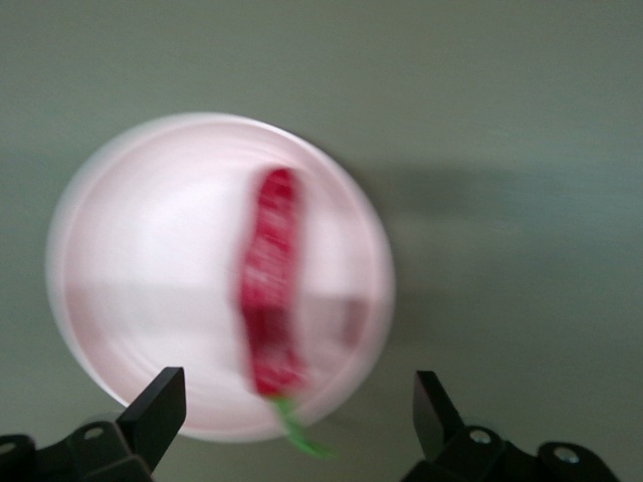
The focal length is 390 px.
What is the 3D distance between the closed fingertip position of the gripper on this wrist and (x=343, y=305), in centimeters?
8.9

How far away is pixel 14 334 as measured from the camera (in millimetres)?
261

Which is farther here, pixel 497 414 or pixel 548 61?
pixel 497 414

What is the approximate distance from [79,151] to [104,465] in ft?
0.715

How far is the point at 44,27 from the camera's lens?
0.761ft

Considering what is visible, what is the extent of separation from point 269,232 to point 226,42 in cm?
12.0

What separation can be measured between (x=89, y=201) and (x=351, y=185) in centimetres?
15.8

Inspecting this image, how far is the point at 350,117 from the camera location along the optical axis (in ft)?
0.793

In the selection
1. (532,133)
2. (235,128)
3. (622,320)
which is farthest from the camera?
(622,320)

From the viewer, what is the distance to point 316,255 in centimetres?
24.6

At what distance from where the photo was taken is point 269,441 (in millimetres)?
276

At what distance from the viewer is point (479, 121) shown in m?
0.243

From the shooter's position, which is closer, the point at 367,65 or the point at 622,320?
the point at 367,65

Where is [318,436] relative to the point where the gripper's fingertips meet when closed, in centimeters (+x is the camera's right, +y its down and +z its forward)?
(0.6, 7.4, 11.2)

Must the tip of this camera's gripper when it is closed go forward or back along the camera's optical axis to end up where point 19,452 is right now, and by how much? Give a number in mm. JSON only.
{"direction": "back", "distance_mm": 69}

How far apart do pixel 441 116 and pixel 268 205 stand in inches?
4.78

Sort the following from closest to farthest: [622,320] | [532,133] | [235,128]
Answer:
[235,128]
[532,133]
[622,320]

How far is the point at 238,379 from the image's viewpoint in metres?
0.261

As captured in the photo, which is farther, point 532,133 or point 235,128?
point 532,133

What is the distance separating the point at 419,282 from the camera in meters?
0.259

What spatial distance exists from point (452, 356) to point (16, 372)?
0.300 metres

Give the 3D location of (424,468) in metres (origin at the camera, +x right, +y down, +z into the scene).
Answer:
(0.022, 0.049, 0.085)

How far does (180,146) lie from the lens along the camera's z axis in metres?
0.230

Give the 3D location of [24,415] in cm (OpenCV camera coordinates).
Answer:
(-21.0, 11.9, 27.1)

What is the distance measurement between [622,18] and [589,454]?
0.261 metres

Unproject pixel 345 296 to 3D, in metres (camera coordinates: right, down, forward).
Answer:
(0.013, 0.032, 0.246)

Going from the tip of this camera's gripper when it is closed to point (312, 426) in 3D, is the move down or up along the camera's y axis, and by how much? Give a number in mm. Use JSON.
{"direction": "down", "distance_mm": 66}
